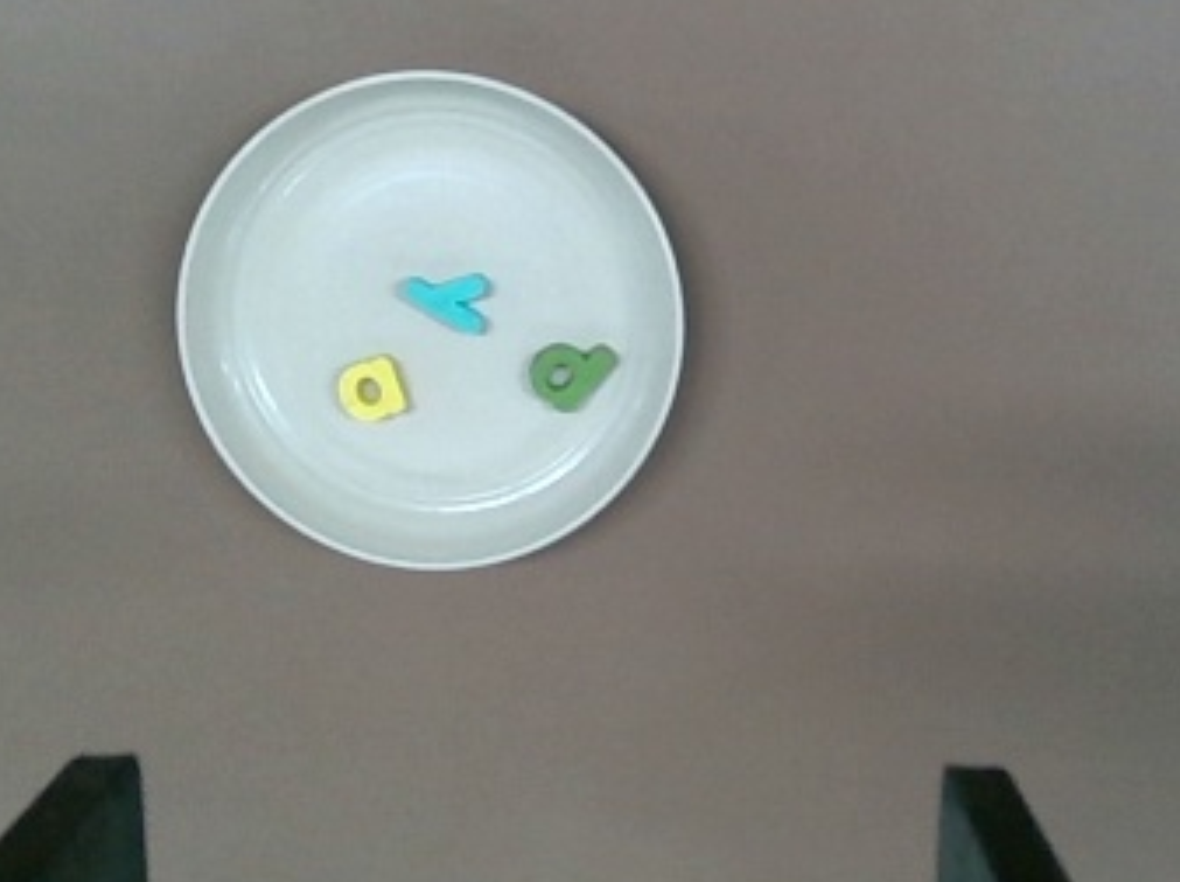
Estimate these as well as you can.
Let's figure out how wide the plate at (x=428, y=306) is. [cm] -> around 20.0 centimetres
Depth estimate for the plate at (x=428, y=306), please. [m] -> around 0.548 metres
